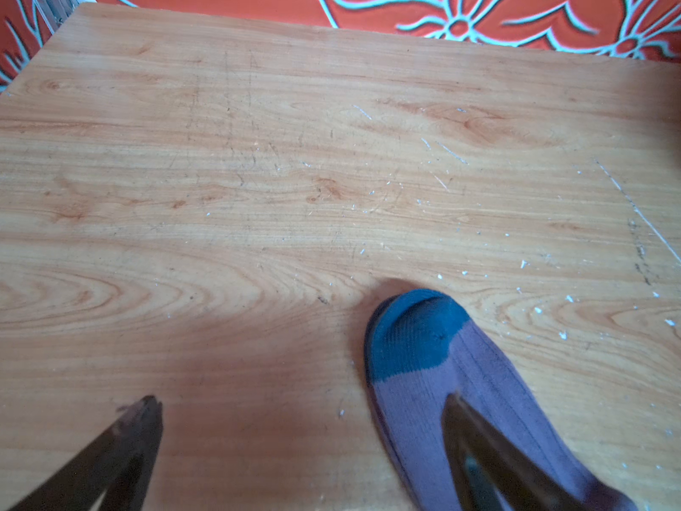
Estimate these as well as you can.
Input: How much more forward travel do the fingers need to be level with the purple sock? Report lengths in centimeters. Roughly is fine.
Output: 5 cm along the approach axis.
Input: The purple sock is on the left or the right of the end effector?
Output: Should be right.
